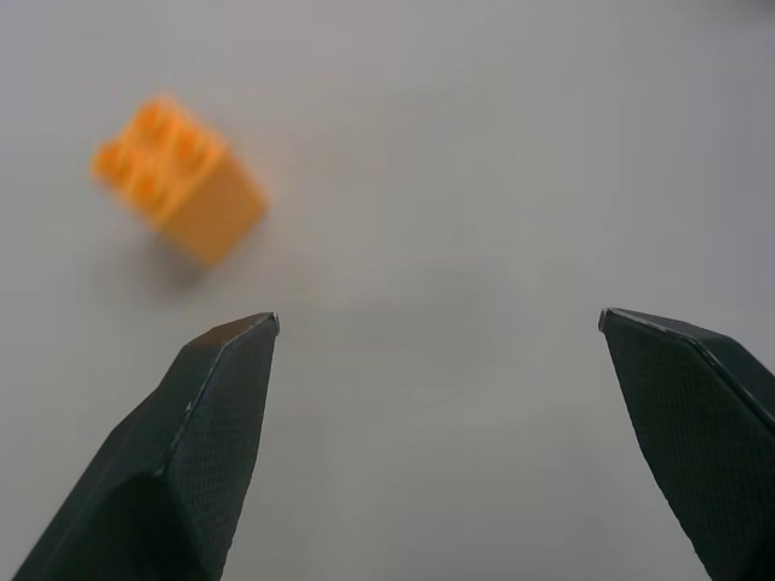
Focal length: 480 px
(1) Before the grasp: does the orange-yellow cube fit within a 0.06 meters grip aperture? Reply YES or NO.
Solution: YES.
(2) Tell me the distance between the camera and the orange-yellow cube. Answer in a sentence.
Solution: The depth is 0.14 meters.
